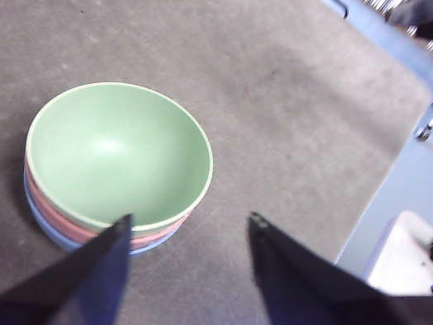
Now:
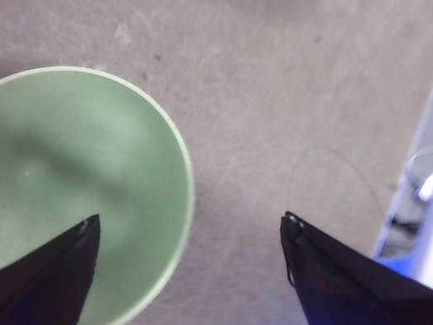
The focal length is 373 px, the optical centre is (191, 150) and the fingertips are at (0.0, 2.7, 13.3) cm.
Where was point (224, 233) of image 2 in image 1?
[197, 257]
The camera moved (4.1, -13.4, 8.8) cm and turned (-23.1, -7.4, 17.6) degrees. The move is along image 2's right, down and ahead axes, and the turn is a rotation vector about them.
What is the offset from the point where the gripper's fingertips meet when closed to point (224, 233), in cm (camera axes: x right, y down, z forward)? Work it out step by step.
In image 1: (197, 257)
Lens distortion: small
Corrected for the turn = (197, 257) rotated by (23.1, 7.4, -17.6) degrees = (253, 92)
Disparity in y = 92 − 233 = -141 px
Pixels from centre = 92 − 150 = -58 px
Depth = (focal length × move down − pixels from centre × move ahead) / disparity = (373 × (-13.4) − (-58) × 8.8) / (-141) = (-4998.2 − (-510.4)) / (-141) = -4487.8 / (-141) = 31.8 cm
Right of the camera = (x − centre x) × depth / focal length = (224 − 191) × 31.8 / 373 = 2.8 cm
Down from the camera = (y − centre y) × depth / focal length = (233 − 150) × 31.8 / 373 = 7.1 cm
From the fingertips = (right, down, depth) − fingertips = (2.8, 7.1, 31.8) − (0.0, 2.7, 13.3) = (2.8, 4.4, 18.5) cm
Between the fingers? no
